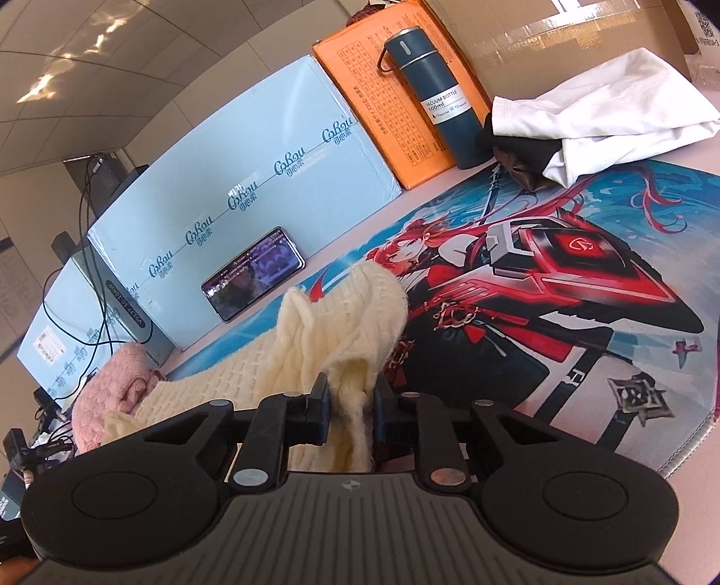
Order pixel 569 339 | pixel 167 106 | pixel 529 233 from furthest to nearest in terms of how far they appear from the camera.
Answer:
pixel 167 106, pixel 529 233, pixel 569 339

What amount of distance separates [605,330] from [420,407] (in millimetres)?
107

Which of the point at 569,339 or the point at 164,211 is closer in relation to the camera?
the point at 569,339

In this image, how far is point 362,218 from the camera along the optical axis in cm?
52.6

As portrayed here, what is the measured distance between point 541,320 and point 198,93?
4493 mm

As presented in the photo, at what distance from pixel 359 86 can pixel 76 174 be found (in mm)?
3805

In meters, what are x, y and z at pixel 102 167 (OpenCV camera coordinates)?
(-0.452, -0.242, 0.460)

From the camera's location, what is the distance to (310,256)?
528 millimetres

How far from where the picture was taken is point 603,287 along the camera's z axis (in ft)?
0.463

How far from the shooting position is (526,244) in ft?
0.707

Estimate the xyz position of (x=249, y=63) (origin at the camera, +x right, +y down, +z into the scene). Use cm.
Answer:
(-119.3, -282.9, 318.7)

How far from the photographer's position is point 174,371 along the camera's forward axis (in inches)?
18.76

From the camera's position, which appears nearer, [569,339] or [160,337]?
[569,339]

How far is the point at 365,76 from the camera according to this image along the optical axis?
0.438 metres

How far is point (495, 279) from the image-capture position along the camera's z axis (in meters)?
0.208

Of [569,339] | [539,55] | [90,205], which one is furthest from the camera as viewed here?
[90,205]

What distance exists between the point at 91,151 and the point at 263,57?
2346 millimetres

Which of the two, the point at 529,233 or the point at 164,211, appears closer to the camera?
the point at 529,233

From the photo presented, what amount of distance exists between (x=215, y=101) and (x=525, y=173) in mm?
4264

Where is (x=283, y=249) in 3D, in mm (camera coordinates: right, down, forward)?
(-98, -74, 495)

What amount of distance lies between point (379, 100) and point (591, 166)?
0.357m

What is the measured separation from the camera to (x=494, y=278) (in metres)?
0.209

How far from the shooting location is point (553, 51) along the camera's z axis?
1.077 ft
